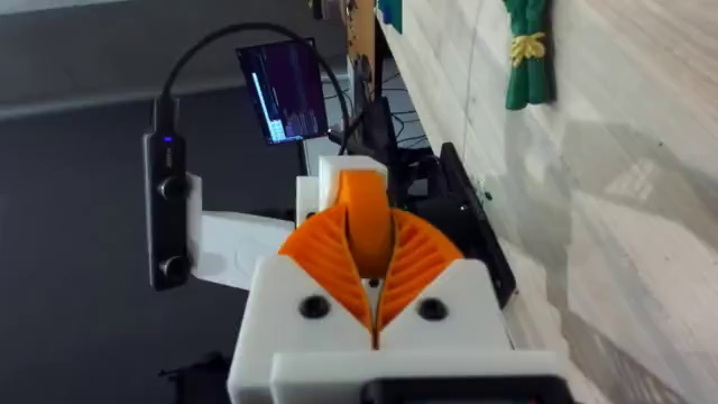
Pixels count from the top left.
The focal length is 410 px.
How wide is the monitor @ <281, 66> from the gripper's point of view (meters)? 0.370
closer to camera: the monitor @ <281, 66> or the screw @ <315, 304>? screw
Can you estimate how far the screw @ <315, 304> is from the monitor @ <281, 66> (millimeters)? 2047
